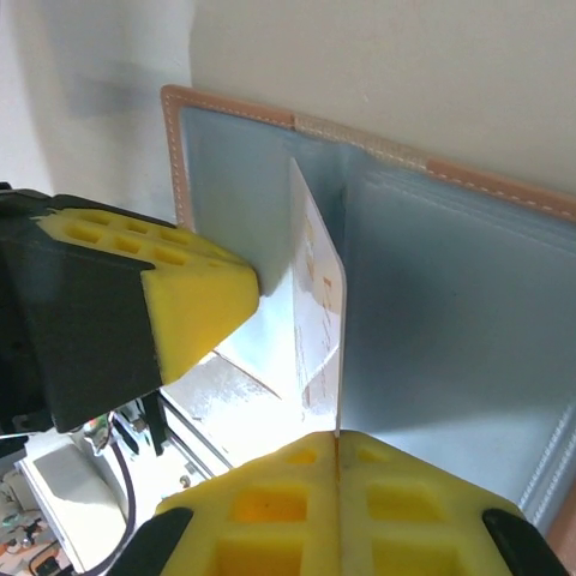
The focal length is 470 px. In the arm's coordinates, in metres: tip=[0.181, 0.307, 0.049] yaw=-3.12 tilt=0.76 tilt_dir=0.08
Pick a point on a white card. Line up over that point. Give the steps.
White card: at (319, 299)
Where the gripper would land: (438, 373)
Offset right in the image ≈ -0.021 m
Offset up in the image ≈ 0.021 m
Image right, in the arm's axes = (cos(yaw), sin(yaw)) = (cos(-3.12), sin(-3.12)) = (-1.000, -0.022)
Image up, in the arm's axes = (-sin(yaw), cos(yaw)) = (0.022, -1.000)
Move = offset right × image right + offset up × image up = -0.021 × (-1.000, -0.022) + 0.021 × (0.022, -1.000) = (0.021, -0.021) m
Target = tip + move = (0.181, 0.307) + (0.021, -0.021) = (0.202, 0.286) m
Distance to move = √(0.021² + (-0.021)²) = 0.030 m
Lined up already (within 0.02 m)? 0.030 ≥ 0.02, so no
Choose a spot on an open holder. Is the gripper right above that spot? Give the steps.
Open holder: at (502, 312)
Where the gripper would land: (438, 373)
Offset right in the image ≈ 0.013 m
Offset up in the image ≈ 0.024 m
Image right, in the arm's axes = (cos(yaw), sin(yaw)) = (cos(-3.12), sin(-3.12)) = (-1.000, -0.022)
Image up, in the arm's axes = (-sin(yaw), cos(yaw)) = (0.022, -1.000)
Move = offset right × image right + offset up × image up = 0.013 × (-1.000, -0.022) + 0.024 × (0.022, -1.000) = (-0.012, -0.024) m
Target = tip + move = (0.181, 0.307) + (-0.012, -0.024) = (0.169, 0.283) m
Distance to move = √((-0.012)² + (-0.024)²) = 0.027 m
Lined up (within 0.02 m)? 0.027 ≥ 0.02, so no
